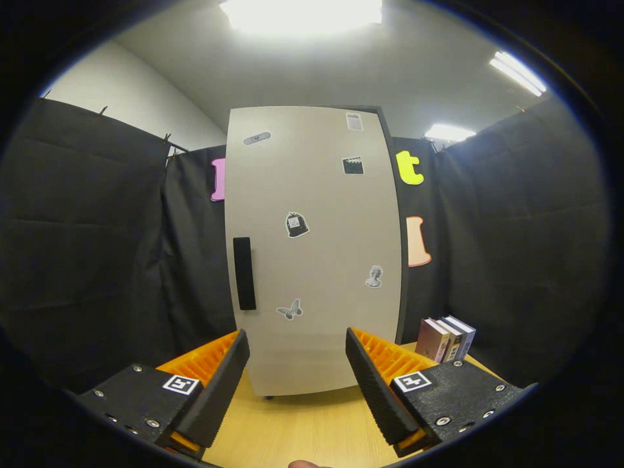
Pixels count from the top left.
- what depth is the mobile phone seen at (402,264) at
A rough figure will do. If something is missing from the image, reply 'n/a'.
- n/a
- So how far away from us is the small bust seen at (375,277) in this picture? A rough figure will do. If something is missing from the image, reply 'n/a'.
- 0.33 metres
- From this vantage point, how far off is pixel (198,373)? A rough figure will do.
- 0.07 metres
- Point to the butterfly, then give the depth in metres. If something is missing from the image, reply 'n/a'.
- (290,311), 0.30 metres
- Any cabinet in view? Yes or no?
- Yes
